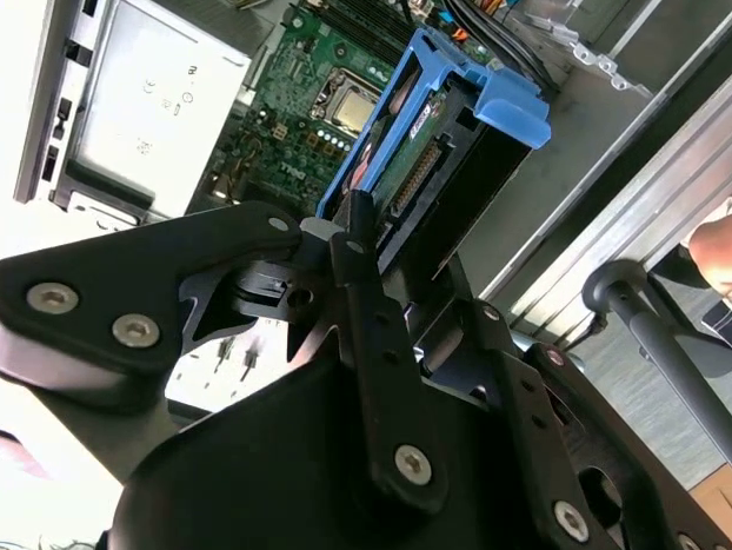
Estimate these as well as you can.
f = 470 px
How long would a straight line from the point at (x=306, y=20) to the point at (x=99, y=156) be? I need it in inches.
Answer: approx. 8.1 inches
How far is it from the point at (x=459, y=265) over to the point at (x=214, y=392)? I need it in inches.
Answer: approx. 23.8 inches
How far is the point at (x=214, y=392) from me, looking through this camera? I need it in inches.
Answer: approx. 26.3 inches
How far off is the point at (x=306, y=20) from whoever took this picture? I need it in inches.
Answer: approx. 15.3 inches
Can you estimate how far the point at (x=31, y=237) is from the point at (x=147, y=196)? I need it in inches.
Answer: approx. 3.5 inches
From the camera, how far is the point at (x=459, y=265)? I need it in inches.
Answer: approx. 5.7 inches
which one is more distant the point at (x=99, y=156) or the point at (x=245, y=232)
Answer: the point at (x=99, y=156)
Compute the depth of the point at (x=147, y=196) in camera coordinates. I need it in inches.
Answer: approx. 12.7 inches
